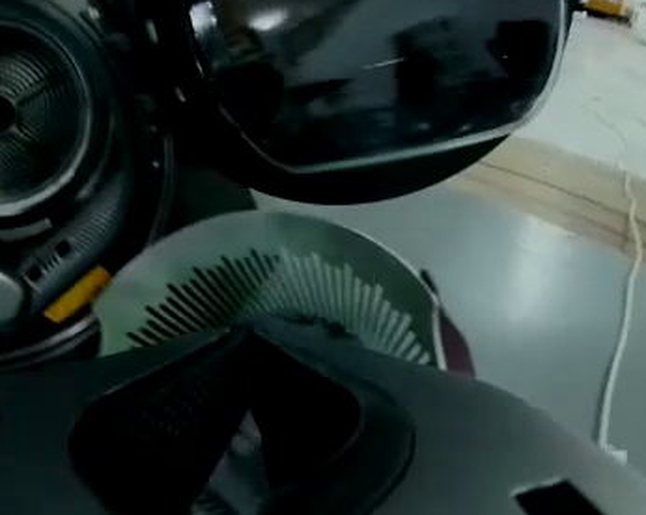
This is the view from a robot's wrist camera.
[request] Can you estimate how far pixel x=449, y=114 is from pixel x=458, y=86, in centimetres? A rough figure will do.
[reply] 3
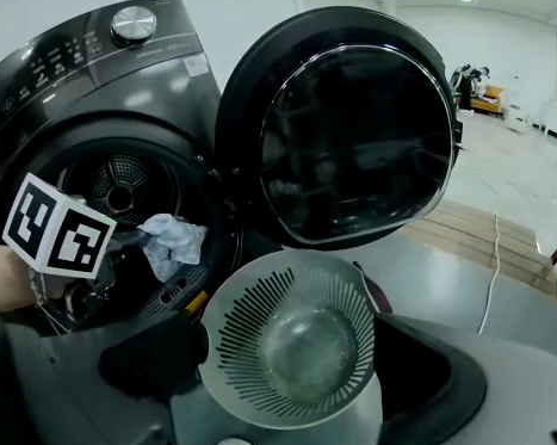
[request] Can you estimate how far pixel x=283, y=76 is from pixel x=315, y=381, in centimetres? A rough figure will do.
[reply] 67
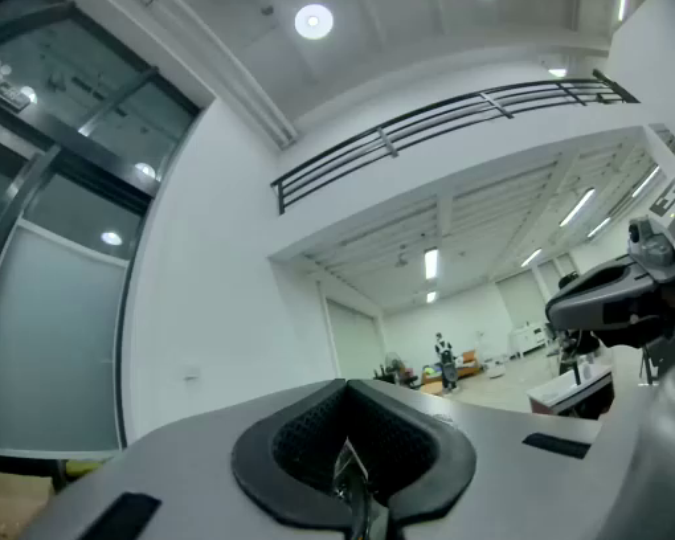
[request] Can you estimate how far pixel x=256, y=361 is from pixel x=187, y=303, in centimetres? A rough figure will do.
[reply] 72
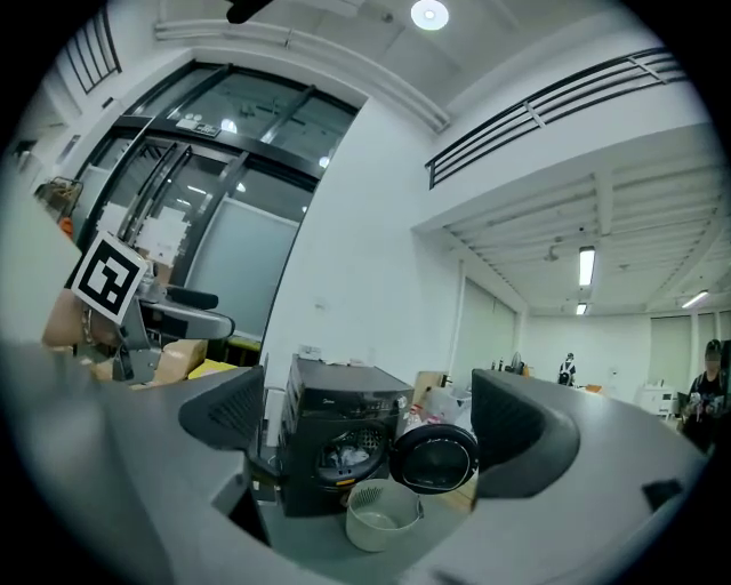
[request] Can you estimate how far pixel x=416, y=211 is from pixel x=433, y=232, in centimetres? A rough figure will do.
[reply] 39
